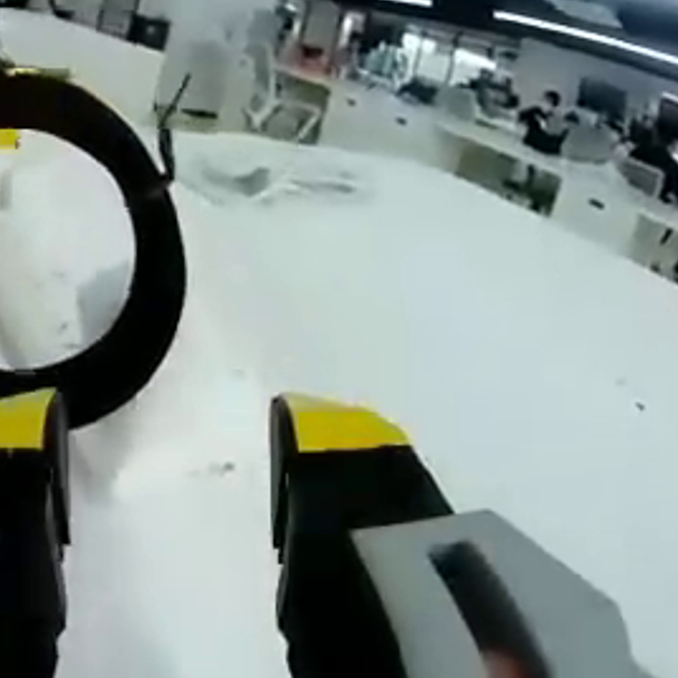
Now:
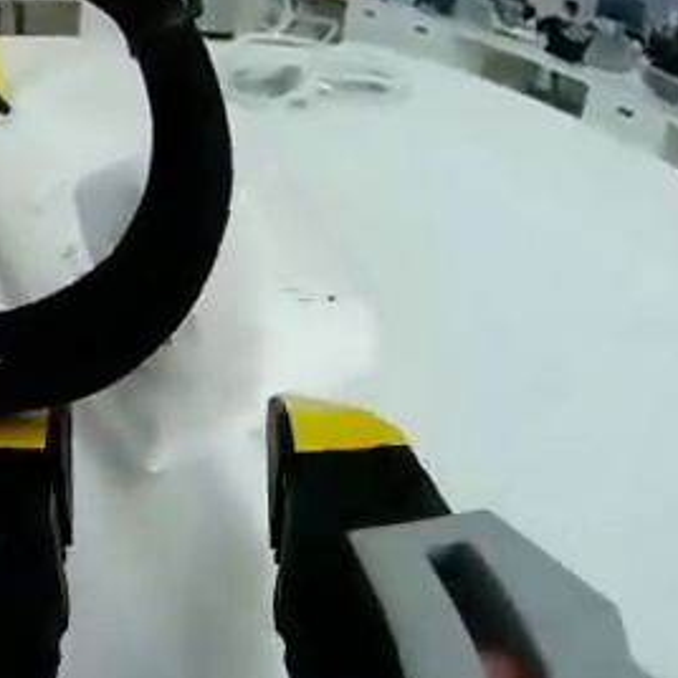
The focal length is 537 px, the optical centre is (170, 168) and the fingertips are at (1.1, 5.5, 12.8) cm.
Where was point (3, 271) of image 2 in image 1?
[1, 333]
